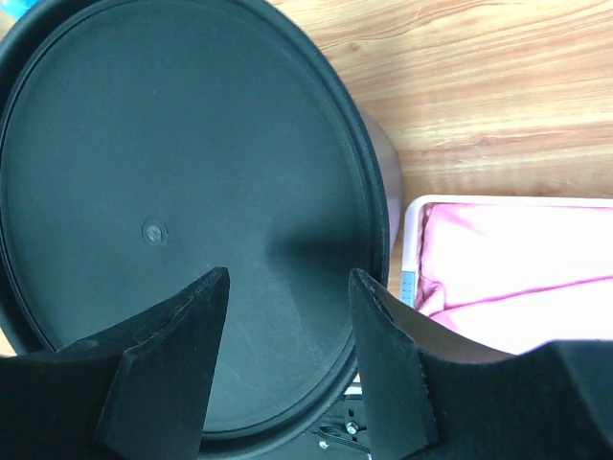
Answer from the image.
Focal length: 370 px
[INFO] container in view: Yes.
[INFO] point (488, 34) distance from viewpoint: 13.4 inches.
[INFO] camera depth of point (146, 368): 2.9 inches.
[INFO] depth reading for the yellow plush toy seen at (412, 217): Not in frame.
